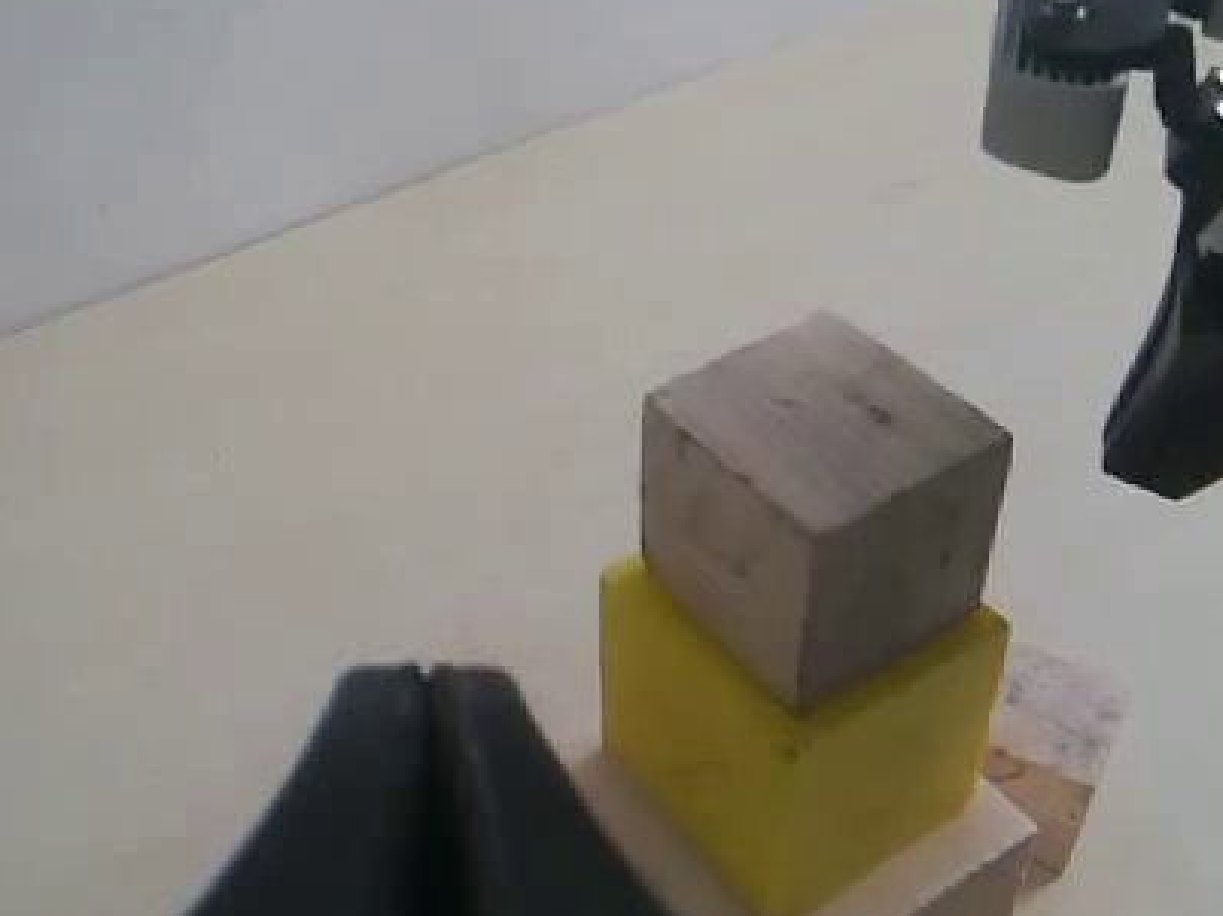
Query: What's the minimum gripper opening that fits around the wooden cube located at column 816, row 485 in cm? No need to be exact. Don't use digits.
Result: seven centimetres
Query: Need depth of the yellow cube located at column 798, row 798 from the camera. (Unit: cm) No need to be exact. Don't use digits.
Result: thirty centimetres
